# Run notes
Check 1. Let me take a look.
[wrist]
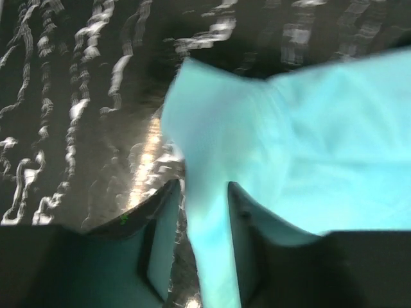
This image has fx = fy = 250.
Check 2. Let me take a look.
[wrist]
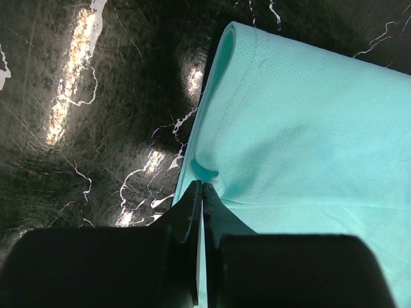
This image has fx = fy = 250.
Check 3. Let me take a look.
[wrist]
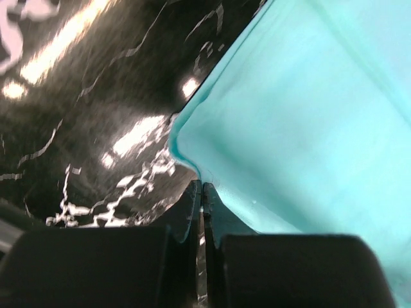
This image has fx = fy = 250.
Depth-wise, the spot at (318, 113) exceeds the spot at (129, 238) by 7.5 inches.
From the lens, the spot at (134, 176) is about 8.7 inches away.
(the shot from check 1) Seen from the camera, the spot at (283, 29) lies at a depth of 11.3 inches.
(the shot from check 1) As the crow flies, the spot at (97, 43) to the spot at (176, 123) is 5.3 inches.
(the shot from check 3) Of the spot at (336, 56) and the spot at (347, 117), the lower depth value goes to the spot at (336, 56).
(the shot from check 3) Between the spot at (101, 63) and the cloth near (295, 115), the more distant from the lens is the cloth near (295, 115).
